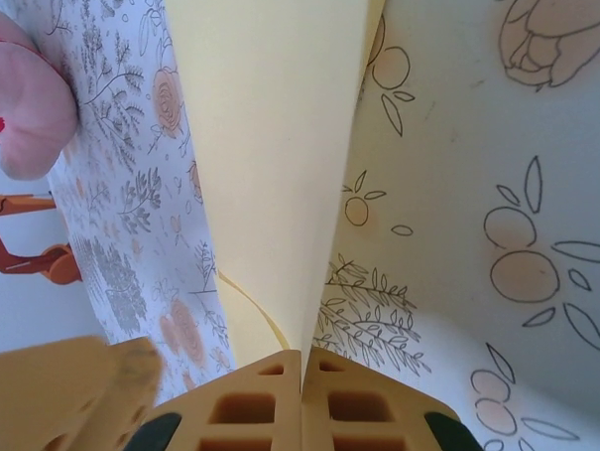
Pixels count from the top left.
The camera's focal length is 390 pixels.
Is pixel x=359, y=336 more remote from the camera than pixel x=573, y=316? Return a boolean.
=> True
Find the distance between pixel x=338, y=410 and the camera.
=> ~7.3 cm
Using depth, how far is pixel x=273, y=402 from pixel x=258, y=16?
=> ~10.0 cm
I'd like the distance from the camera to pixel x=86, y=263.
=> ~46.8 cm
Need the farther of pixel x=258, y=16 and pixel x=80, y=167 from the camera.
=> Pixel x=80, y=167
Tell me the distance from the viewpoint to pixel x=273, y=402.
=> ~7.0 cm
